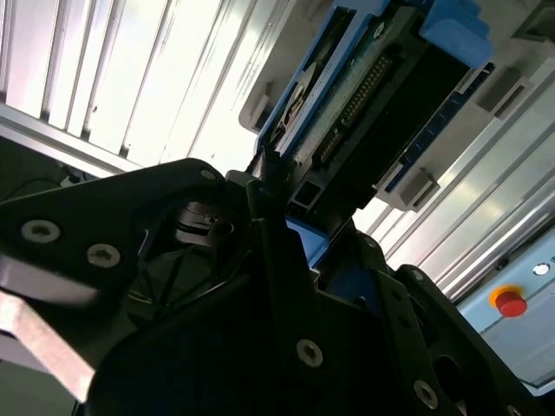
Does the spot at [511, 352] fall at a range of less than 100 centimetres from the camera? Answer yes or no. Yes.
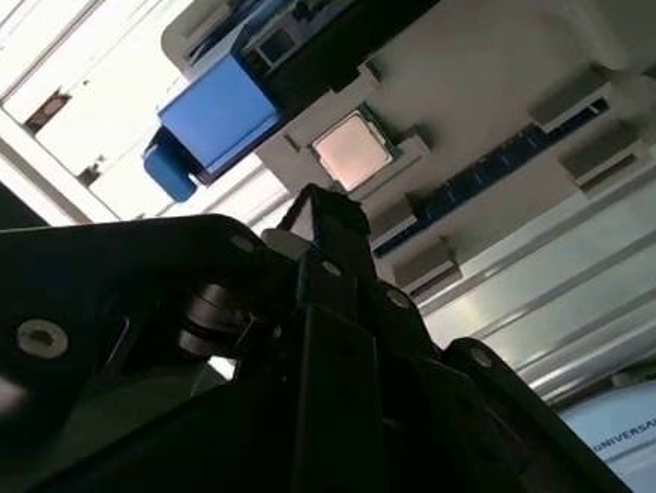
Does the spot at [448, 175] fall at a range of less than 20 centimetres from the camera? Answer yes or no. No.
